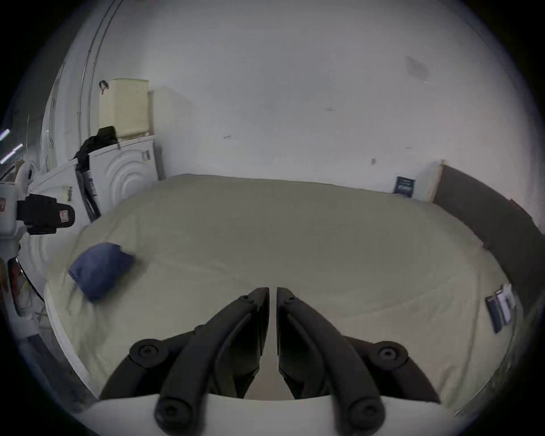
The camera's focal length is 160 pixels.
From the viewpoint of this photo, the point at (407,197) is 83.7 cm away.
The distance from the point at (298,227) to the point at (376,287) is 28.6 cm.
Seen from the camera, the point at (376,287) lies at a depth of 28.9 cm.
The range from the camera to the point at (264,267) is 34.6 cm.
